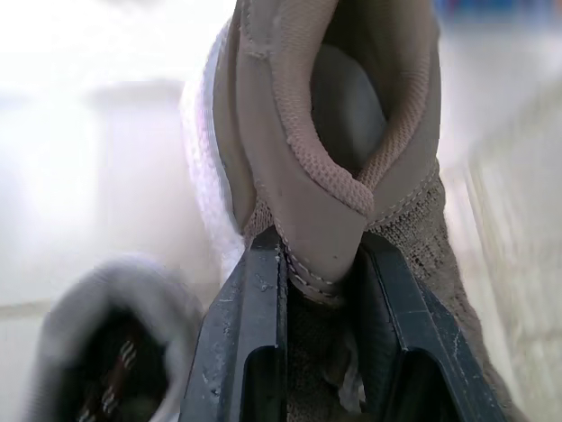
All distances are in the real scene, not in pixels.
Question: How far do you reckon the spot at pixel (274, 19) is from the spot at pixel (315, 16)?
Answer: 0.9cm

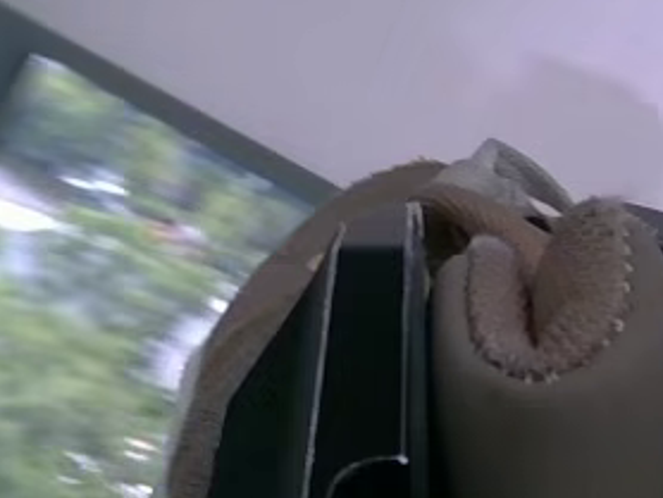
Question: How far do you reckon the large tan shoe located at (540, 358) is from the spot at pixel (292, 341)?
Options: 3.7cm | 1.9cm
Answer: 1.9cm

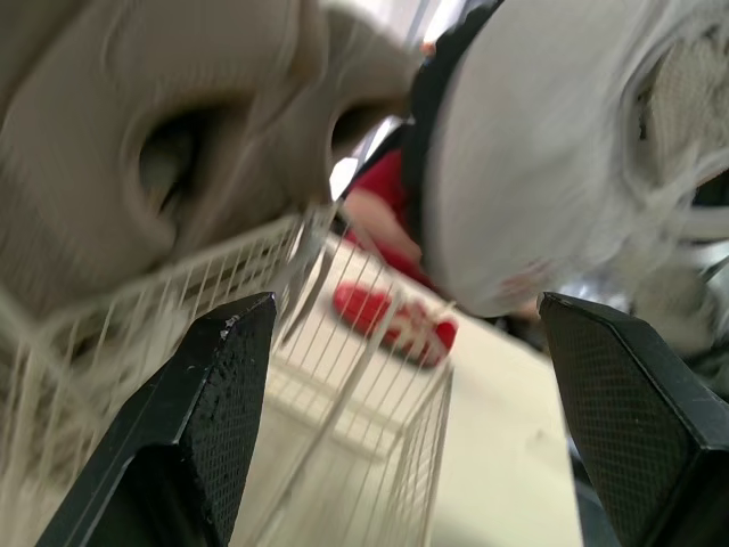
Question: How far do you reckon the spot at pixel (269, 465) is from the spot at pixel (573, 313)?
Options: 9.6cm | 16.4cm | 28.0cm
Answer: 28.0cm

